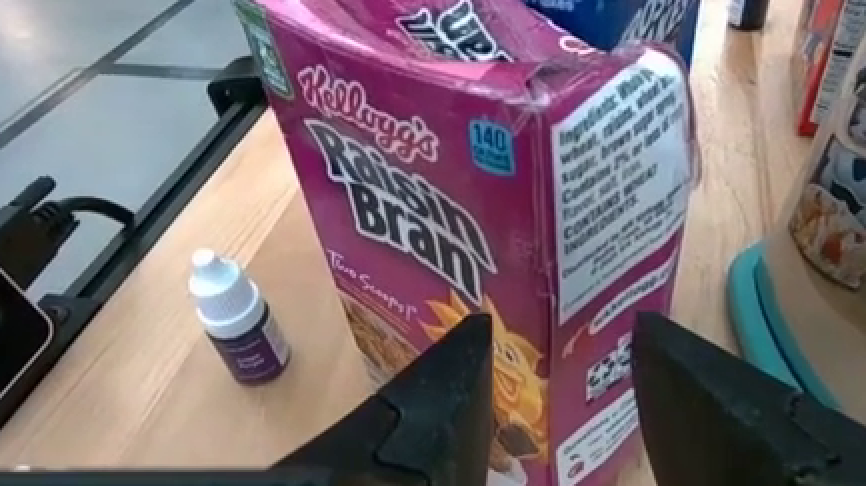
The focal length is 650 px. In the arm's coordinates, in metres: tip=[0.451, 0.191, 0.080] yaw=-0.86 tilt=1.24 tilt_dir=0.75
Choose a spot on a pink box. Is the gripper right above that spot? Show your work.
Pink box: pixel (495, 225)
Where the gripper would land: (559, 336)
Error right in the picture ≈ -0.009 m
Error up in the picture ≈ 0.005 m
Picture right, in the arm's axes = (cos(yaw), sin(yaw)) = (cos(-0.86), sin(-0.86)) = (0.652, -0.758)
Picture up, in the arm's axes = (-sin(yaw), cos(yaw)) = (0.758, 0.652)
Move = error right × picture right + error up × picture up = -0.009 × (0.652, -0.758) + 0.005 × (0.758, 0.652) = (-0.002, 0.010) m
Target = tip + move = (0.451, 0.191) + (-0.002, 0.010) = (0.449, 0.201) m
Length of the move = √((-0.002)² + 0.010²) = 0.010 m
Lined up (within 0.02 m)? 0.010 < 0.02, so yes
